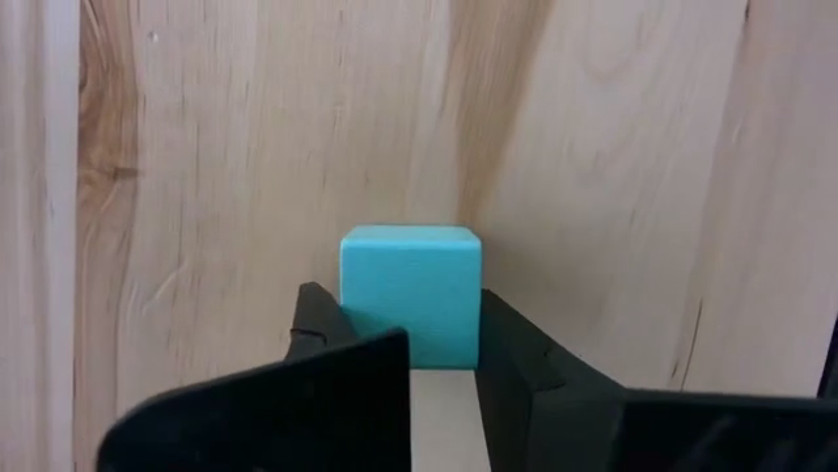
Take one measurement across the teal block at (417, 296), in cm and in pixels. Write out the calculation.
True size ≈ 3.0 cm
Edges: (341, 294), (479, 298)
Apparent size = √((479 − 341)² + (298 − 294)²) = 138 px
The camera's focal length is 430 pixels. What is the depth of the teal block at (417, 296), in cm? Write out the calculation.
Depth = focal length × true size ÷ apparent size = 430 × 3.0 ÷ 138 = 9.3 cm
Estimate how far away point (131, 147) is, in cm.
11.0
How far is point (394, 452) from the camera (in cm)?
6.7
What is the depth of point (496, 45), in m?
0.113
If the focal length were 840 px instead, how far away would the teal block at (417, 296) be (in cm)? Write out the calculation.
Depth = focal length × true size ÷ apparent size = 840 × 3.0 ÷ 138 = 18.3 cm
